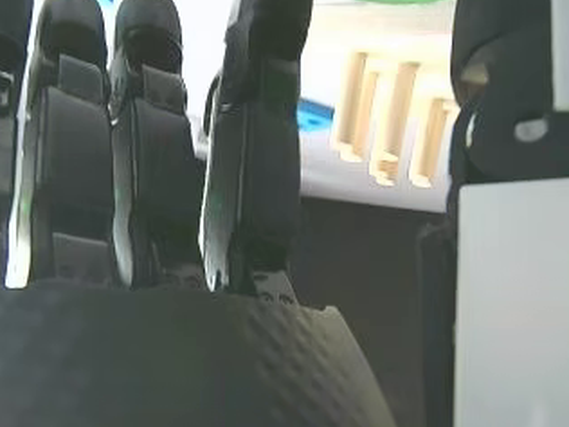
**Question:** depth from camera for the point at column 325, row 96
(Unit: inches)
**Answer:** About 14.6 inches from the camera.

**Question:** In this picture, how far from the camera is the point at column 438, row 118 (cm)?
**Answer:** It's roughly 29.2 centimetres from the lens.

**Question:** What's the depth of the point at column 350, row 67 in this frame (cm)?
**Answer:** It's 24.8 centimetres away.

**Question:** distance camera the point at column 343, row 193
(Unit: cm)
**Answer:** I'd say 82.0 centimetres.

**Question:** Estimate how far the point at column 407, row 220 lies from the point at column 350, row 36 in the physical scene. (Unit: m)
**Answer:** I get 0.639 metres.

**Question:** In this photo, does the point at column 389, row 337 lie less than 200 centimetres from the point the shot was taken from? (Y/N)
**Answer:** Y

